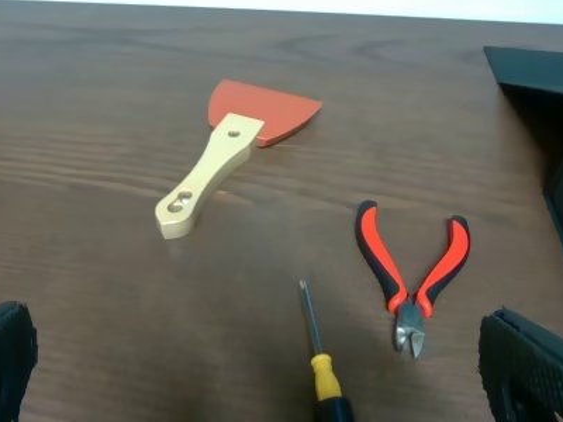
### which way to slide the pliers at [414, 308] so it lines up with the gripper, left or right in the photo?
left

### In the picture, does the path from the orange scraper at [258, 114] to the pliers at [414, 308] go down or up?
down

### The orange scraper at [258, 114] is the destination. Which way should the pliers at [414, 308] be pushed: left or right?
left

